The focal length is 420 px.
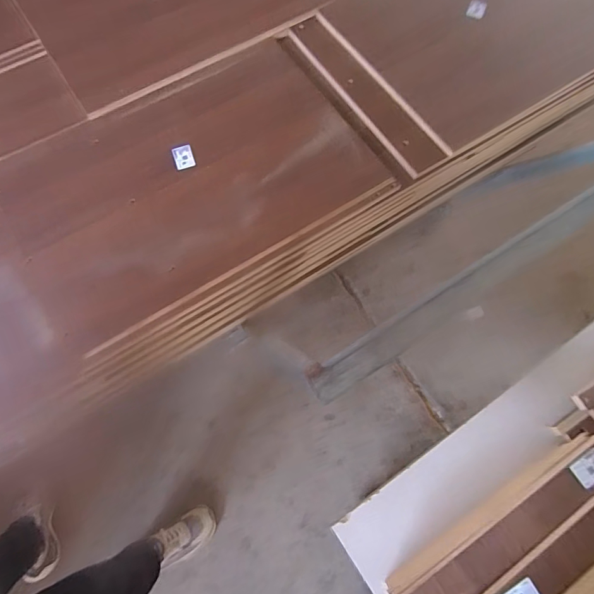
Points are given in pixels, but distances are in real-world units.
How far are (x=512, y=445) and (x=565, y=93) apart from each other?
0.873m

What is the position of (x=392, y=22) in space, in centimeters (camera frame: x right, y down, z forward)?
(24.6, -70.7, 109.0)

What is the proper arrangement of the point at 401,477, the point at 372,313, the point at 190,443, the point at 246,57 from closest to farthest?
the point at 401,477 < the point at 246,57 < the point at 190,443 < the point at 372,313

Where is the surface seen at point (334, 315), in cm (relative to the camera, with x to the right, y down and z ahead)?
(13.4, 6.4, 149.9)

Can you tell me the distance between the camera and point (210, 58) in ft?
3.430

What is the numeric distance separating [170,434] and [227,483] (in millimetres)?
238

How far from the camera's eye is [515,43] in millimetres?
1074

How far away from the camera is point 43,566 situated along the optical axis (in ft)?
3.824

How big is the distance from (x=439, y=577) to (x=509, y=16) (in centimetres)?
129.3

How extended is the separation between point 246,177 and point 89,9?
26.41 inches

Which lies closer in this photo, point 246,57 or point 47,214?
point 47,214

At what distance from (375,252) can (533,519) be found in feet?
3.632

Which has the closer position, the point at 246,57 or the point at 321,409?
the point at 246,57

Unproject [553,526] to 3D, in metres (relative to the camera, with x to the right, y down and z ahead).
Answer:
(0.394, 0.354, 0.655)

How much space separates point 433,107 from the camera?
1.011 metres

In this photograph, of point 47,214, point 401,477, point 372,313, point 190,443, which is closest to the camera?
point 401,477

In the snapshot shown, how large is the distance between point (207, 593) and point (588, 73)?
174.8cm

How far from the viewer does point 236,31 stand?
1.048 meters

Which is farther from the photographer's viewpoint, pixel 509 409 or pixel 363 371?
pixel 363 371

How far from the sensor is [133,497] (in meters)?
1.290

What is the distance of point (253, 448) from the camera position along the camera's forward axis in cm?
136.7

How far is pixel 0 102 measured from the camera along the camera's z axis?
1013mm

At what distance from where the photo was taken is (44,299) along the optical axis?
85.7cm
